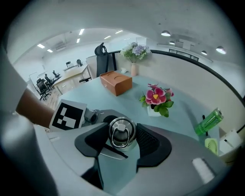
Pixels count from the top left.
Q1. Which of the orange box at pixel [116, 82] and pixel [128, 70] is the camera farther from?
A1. Pixel [128, 70].

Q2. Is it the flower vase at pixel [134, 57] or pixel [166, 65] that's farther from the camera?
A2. The flower vase at pixel [134, 57].

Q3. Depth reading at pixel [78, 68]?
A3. Approximately 1.390 meters.

